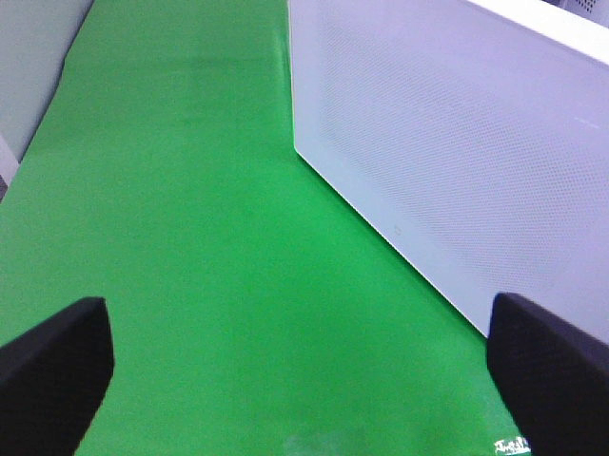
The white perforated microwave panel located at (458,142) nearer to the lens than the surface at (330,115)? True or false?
true
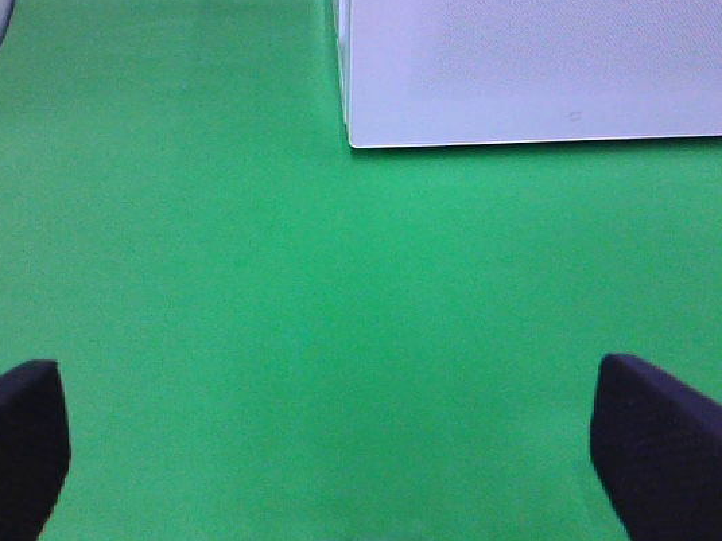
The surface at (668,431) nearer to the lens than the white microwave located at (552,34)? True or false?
true
